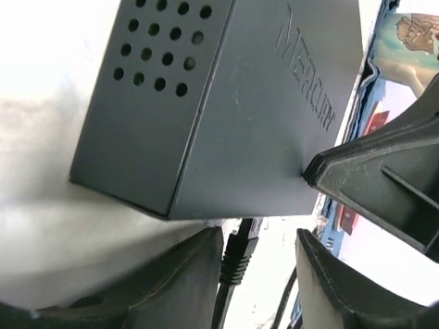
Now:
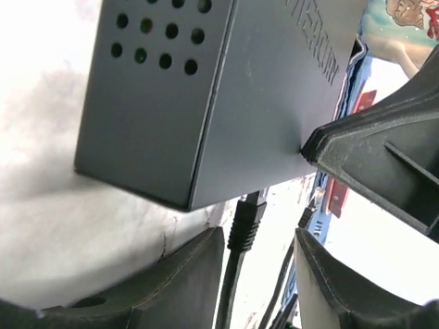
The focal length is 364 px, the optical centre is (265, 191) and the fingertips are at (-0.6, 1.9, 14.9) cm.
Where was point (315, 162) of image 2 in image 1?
[315, 185]
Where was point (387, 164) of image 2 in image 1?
[384, 186]
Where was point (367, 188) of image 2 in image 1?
[365, 209]
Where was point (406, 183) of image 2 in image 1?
[403, 204]
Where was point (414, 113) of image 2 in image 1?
[409, 140]
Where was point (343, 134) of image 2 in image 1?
[340, 160]
